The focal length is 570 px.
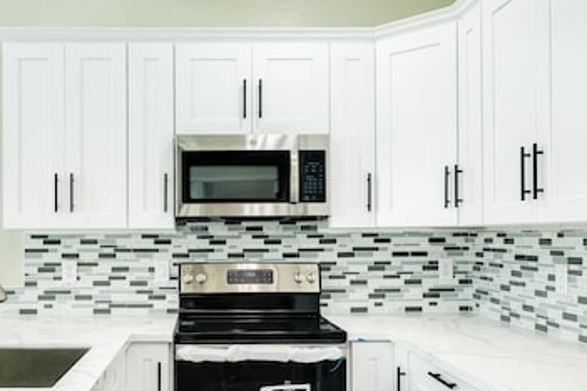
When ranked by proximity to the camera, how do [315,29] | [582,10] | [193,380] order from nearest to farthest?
[582,10] → [193,380] → [315,29]

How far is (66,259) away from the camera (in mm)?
2745

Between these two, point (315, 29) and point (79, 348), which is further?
point (315, 29)

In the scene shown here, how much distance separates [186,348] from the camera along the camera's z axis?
7.32ft

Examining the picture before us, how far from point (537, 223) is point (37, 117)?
2038 mm

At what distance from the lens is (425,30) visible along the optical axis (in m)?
2.65

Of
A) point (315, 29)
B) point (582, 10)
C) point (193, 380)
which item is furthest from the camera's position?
point (315, 29)

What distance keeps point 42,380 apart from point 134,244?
0.96m

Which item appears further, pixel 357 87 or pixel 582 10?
pixel 357 87

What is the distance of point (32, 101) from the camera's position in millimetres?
2480

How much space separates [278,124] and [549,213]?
3.92 feet

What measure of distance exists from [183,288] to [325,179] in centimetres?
87

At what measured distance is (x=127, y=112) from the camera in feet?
8.34

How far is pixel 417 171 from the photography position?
2.64 meters

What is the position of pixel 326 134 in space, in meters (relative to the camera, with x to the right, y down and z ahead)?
(0.14, -0.27, 2.66)

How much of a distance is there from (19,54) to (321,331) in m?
1.80

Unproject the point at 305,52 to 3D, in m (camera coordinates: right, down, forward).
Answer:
(0.04, -0.64, 2.68)

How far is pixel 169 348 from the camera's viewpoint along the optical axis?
2285 mm

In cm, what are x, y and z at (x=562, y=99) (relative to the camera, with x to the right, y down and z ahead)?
(78, -28, 185)

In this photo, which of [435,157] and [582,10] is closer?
[582,10]

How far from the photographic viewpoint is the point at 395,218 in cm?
267

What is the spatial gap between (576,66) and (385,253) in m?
1.42

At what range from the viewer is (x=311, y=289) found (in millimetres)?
2849
